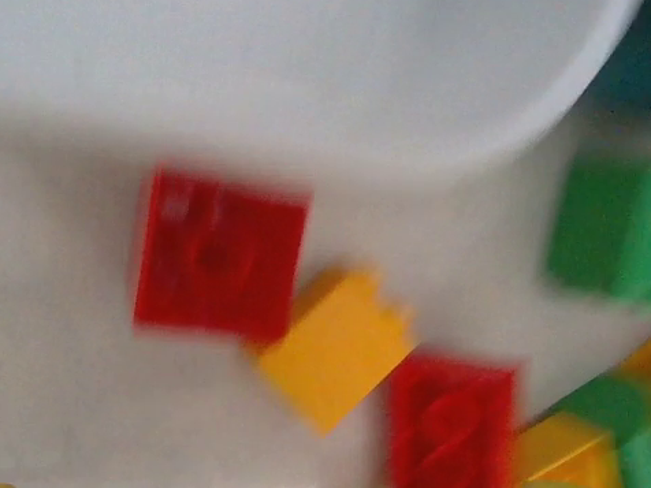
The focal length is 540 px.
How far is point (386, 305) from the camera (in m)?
0.155
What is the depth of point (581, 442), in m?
0.173
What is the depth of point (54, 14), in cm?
12.5
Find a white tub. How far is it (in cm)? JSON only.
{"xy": [244, 62], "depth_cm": 14.0}
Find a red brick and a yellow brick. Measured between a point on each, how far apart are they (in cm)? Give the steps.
Red brick: pixel (220, 253), depth ≈ 11.0 cm
Yellow brick: pixel (333, 346), depth ≈ 14.8 cm
Difference in the image plane ≈ 3.5 cm
Depth difference = 14.8 - 11.0 = 3.8 cm
Distance = √(difference in the image plane² + depth difference²) = √(3.5² + 3.8²) = 5.2 cm
